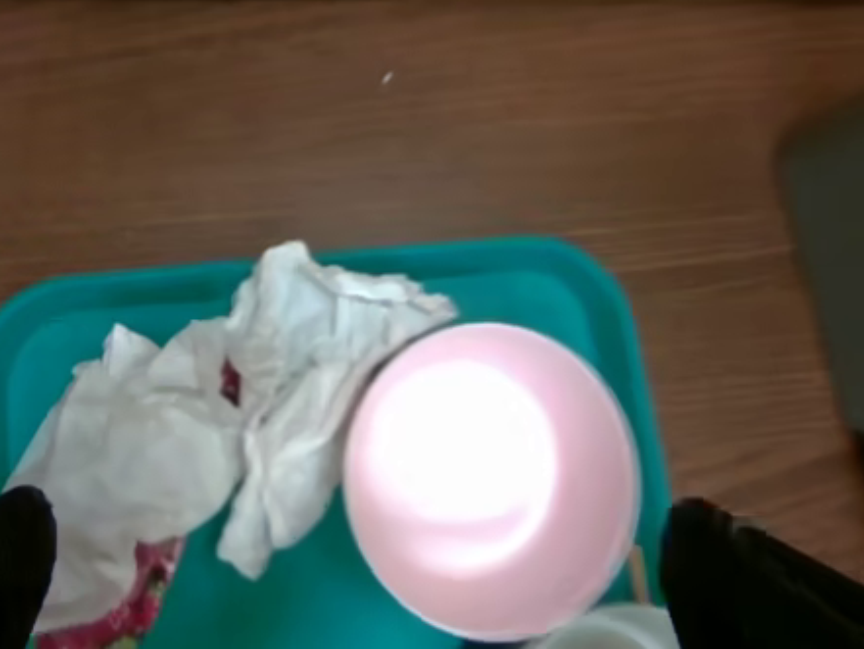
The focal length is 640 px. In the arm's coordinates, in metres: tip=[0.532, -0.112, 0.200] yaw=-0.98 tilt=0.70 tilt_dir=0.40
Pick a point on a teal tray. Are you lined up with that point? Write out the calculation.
Teal tray: at (526, 283)
Spot straight below the gripper: (294, 476)
Gap right in the image ~ 0.114 m
Gap up in the image ~ 0.092 m
Image right, in the arm's axes = (cos(yaw), sin(yaw)) = (cos(-0.98), sin(-0.98)) = (0.557, -0.830)
Image up, in the arm's axes = (-sin(yaw), cos(yaw)) = (0.830, 0.557)
Move = gap right * image right + gap up * image up = 0.114 * (0.557, -0.830) + 0.092 * (0.830, 0.557) = (0.140, -0.043) m
New position = tip + move = (0.532, -0.112) + (0.140, -0.043) = (0.672, -0.155) m
Length of the move = sqrt(0.140**2 + (-0.043)**2) = 0.146 m
Lined up (within 0.02 m)? 0.146 >= 0.02, so no
